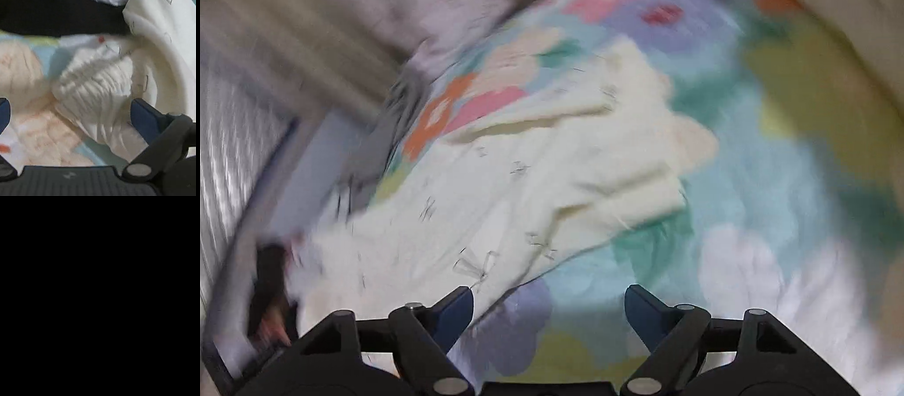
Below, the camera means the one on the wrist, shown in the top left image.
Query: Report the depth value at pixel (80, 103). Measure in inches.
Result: 7.0 inches.
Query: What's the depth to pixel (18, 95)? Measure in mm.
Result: 176 millimeters.
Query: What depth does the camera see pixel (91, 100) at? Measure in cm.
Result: 17.7 centimeters.
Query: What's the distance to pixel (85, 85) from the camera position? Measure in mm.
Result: 179 millimeters.
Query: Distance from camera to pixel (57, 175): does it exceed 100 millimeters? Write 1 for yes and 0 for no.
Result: 0
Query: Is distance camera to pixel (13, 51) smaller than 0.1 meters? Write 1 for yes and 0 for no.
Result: 0
